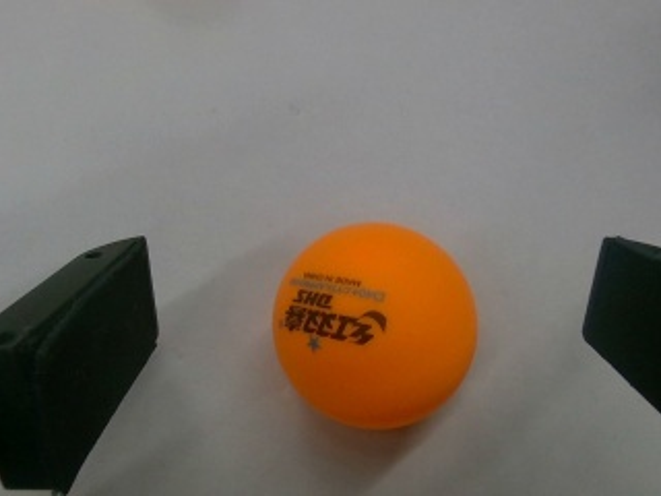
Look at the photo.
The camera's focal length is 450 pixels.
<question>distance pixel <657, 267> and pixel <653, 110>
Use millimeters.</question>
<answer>130</answer>
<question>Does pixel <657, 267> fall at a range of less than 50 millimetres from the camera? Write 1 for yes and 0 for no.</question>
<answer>0</answer>
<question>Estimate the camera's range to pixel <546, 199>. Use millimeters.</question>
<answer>143</answer>
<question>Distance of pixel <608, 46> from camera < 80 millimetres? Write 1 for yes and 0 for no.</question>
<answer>0</answer>
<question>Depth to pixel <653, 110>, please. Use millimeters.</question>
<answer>173</answer>
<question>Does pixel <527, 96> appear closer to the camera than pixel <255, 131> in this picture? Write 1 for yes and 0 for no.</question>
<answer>0</answer>
